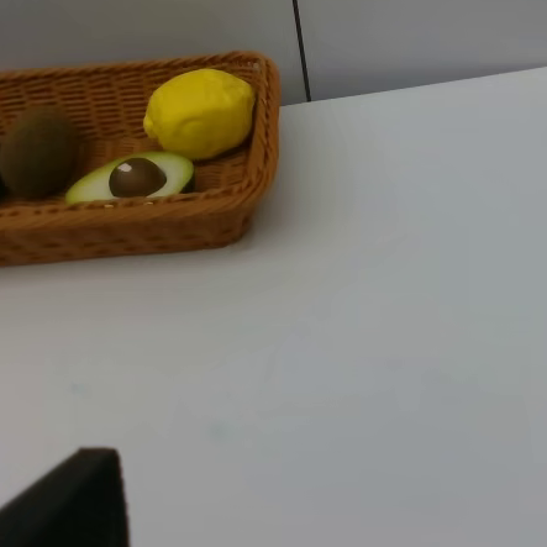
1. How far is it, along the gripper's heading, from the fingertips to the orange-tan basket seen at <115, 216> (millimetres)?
382 millimetres.
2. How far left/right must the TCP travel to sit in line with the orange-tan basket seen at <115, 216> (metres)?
Left by 0.154 metres.
